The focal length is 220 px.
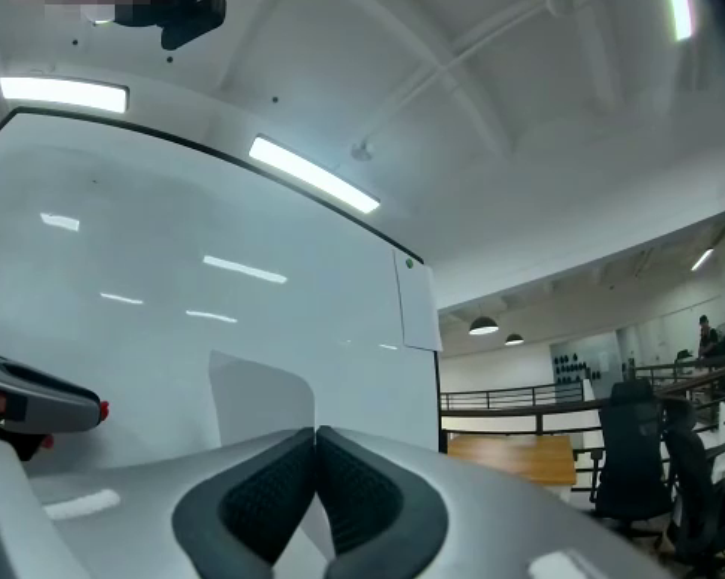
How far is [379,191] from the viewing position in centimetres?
272.9

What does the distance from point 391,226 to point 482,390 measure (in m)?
4.46

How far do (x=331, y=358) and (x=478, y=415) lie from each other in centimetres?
245.9

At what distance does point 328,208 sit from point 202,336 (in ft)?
1.37

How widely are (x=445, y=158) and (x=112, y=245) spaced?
9.712ft

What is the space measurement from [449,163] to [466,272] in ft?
4.28

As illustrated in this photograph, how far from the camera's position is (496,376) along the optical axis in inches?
191.50

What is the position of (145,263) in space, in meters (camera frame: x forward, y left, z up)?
(0.217, 0.286, 0.043)

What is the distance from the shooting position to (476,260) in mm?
2756

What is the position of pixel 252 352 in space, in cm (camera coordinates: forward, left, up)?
(29.5, 15.9, -9.3)

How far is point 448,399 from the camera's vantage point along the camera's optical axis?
554.0cm

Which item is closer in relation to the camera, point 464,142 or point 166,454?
point 166,454

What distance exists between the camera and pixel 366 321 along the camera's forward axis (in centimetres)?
50.3

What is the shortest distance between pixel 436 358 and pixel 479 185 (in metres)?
2.92

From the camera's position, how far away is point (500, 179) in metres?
2.63

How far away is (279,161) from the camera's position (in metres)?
1.47

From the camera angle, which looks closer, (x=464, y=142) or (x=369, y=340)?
(x=369, y=340)

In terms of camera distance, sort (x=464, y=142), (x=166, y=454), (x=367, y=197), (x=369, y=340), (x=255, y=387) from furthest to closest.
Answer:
(x=464, y=142), (x=367, y=197), (x=369, y=340), (x=255, y=387), (x=166, y=454)

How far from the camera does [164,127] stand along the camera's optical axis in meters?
1.37

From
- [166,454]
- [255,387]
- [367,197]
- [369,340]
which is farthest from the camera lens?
[367,197]

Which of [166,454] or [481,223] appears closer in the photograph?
[166,454]

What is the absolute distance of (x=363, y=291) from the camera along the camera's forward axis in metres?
0.53

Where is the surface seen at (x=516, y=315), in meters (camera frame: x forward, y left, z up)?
(4.700, -3.457, -0.510)
